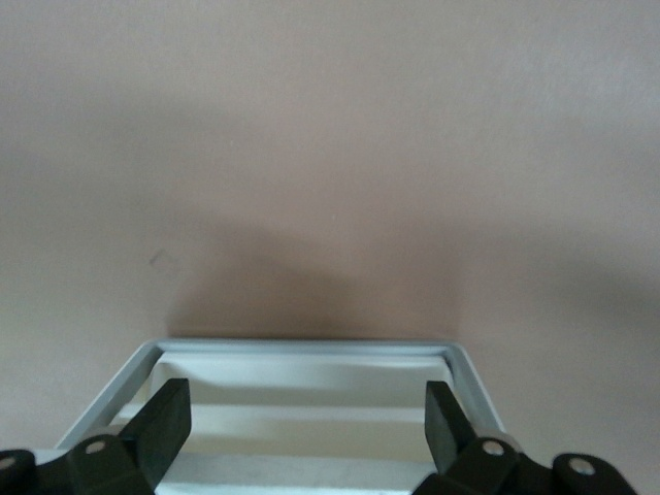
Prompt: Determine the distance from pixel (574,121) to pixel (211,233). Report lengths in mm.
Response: 289mm

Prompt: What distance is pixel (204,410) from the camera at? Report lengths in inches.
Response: 11.4in

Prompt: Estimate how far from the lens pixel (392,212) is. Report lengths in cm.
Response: 31.7cm

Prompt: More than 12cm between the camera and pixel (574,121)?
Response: Yes

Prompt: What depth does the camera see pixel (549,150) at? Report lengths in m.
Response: 0.293m

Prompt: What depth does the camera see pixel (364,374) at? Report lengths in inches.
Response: 13.5in

